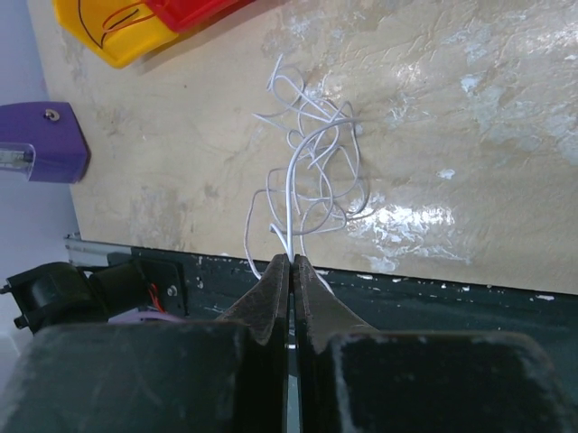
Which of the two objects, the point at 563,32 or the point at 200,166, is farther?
the point at 200,166

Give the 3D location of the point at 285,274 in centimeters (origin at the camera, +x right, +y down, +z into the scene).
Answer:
(-0.3, 1.7, 11.8)

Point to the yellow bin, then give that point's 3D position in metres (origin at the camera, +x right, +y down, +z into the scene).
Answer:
[108,41], at (-0.190, -0.184, 0.356)

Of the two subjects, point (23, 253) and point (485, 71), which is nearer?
point (485, 71)

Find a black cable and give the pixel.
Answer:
[80,17]

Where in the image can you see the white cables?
[312,171]

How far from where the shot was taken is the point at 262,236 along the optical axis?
34.0 centimetres

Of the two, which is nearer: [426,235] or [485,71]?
[485,71]

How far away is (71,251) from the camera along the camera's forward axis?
678 millimetres

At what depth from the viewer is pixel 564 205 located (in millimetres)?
188

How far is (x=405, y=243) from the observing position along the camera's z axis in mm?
249

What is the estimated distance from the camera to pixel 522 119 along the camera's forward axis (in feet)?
0.628

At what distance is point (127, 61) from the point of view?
372mm

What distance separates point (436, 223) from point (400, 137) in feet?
0.202

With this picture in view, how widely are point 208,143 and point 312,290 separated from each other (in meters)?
0.293

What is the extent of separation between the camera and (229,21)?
308mm

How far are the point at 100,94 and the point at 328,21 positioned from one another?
374mm

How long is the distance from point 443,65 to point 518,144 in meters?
0.064

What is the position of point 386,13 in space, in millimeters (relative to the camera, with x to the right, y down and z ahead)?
(58, -133, 224)

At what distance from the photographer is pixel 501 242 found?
0.692 ft
